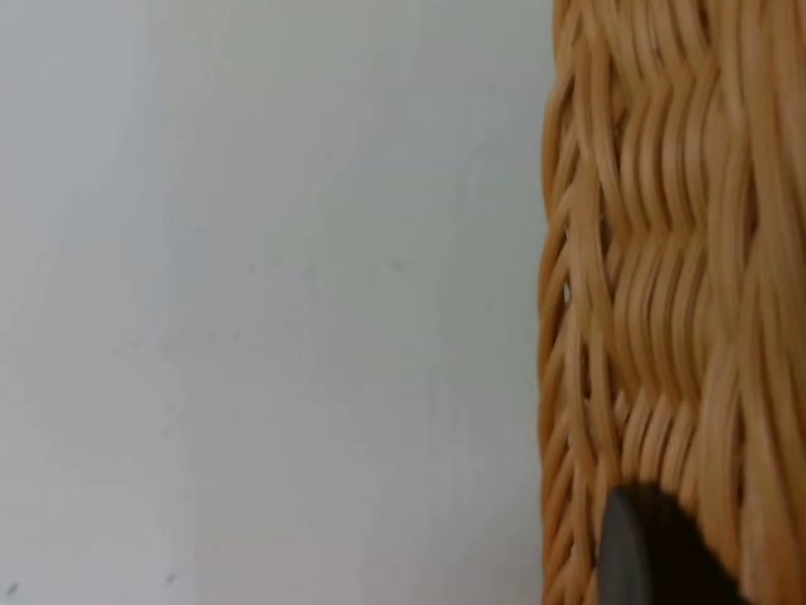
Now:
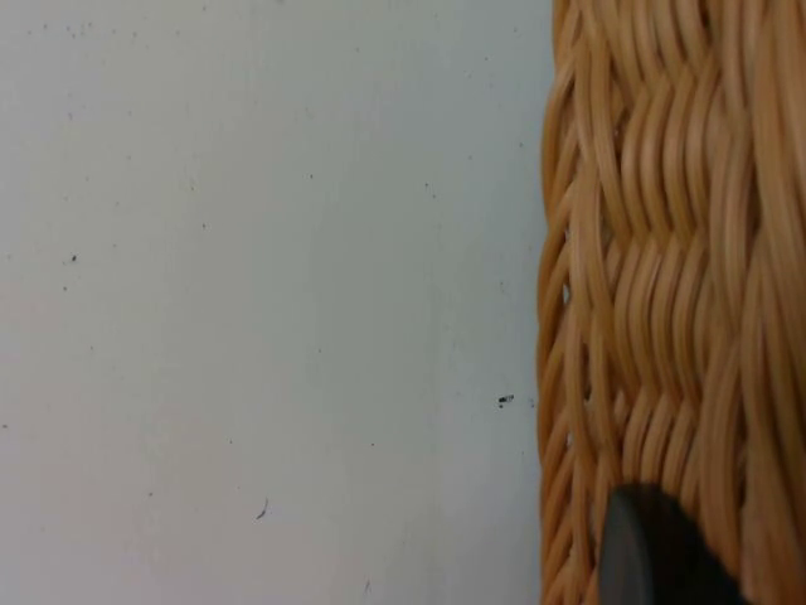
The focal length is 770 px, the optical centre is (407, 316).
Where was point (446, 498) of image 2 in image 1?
out of view
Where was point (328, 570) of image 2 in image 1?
out of view
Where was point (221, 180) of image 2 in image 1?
[317, 475]
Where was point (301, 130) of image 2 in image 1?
[412, 402]
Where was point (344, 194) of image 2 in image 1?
[458, 467]
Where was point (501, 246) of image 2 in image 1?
hidden
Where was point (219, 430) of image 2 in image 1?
out of view
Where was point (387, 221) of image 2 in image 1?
[507, 491]
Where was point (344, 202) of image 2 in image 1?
[458, 476]
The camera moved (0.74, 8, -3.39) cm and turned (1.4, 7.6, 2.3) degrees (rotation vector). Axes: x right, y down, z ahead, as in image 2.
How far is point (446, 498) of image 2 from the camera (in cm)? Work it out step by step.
In image 1: out of view, so can't triangulate
Depth ≈ 25.6 cm
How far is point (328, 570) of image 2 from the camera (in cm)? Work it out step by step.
In image 1: out of view, so can't triangulate
Depth ≈ 23.3 cm
